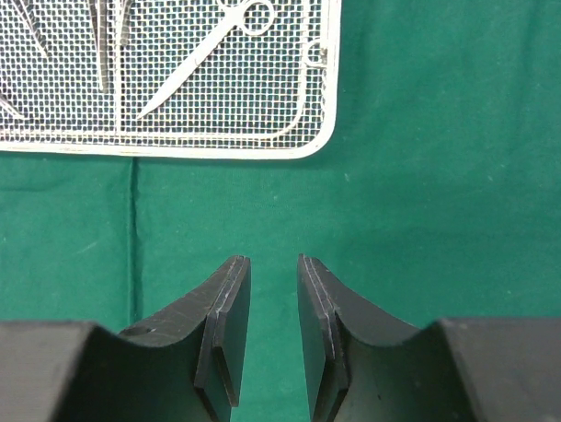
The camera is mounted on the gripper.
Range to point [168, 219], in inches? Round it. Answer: approx. 12 inches
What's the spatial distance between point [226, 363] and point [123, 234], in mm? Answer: approx. 259 millimetres
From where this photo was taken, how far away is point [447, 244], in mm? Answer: approx. 284 millimetres
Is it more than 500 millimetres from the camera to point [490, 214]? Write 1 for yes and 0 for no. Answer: 0
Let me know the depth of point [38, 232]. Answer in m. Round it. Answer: approx. 0.32 metres
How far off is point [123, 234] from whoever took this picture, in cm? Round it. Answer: approx. 31 centimetres
